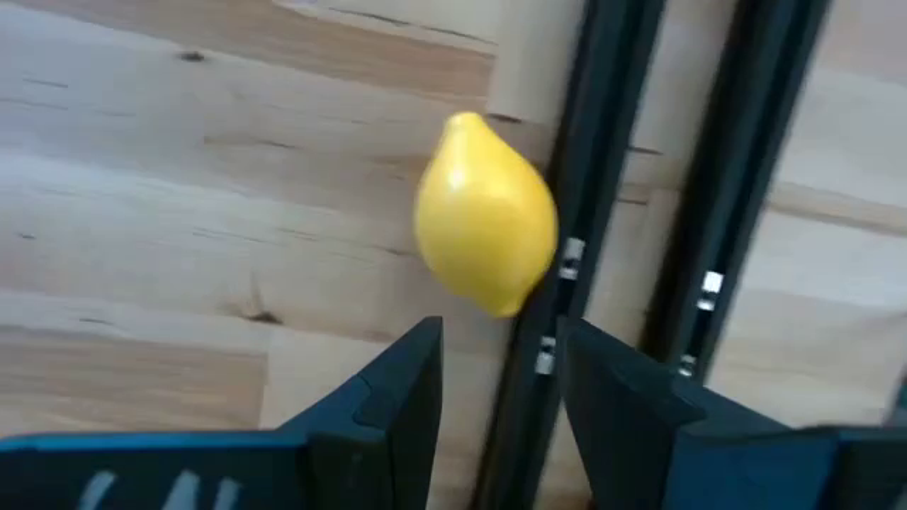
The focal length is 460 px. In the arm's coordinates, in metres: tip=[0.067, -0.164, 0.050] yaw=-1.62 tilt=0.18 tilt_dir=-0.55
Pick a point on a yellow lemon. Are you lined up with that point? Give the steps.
Yellow lemon: pixel (486, 213)
Where the gripper would land: (482, 294)
Error right in the picture ≈ 0.001 m
Error up in the picture ≈ 0.025 m
Picture right, in the arm's axes = (cos(yaw), sin(yaw)) = (cos(-1.62), sin(-1.62)) = (-0.049, -0.999)
Picture up, in the arm's axes = (-sin(yaw), cos(yaw)) = (0.999, -0.049)
Move = error right * picture right + error up * picture up = 0.001 * (-0.049, -0.999) + 0.025 * (0.999, -0.049) = (0.025, -0.002) m
Target = tip + move = (0.067, -0.164) + (0.025, -0.002) = (0.092, -0.166) m
Length of the move = sqrt(0.025^2 + (-0.002)^2) = 0.025 m
Lined up (within 0.02 m)? 0.025 >= 0.02, so no
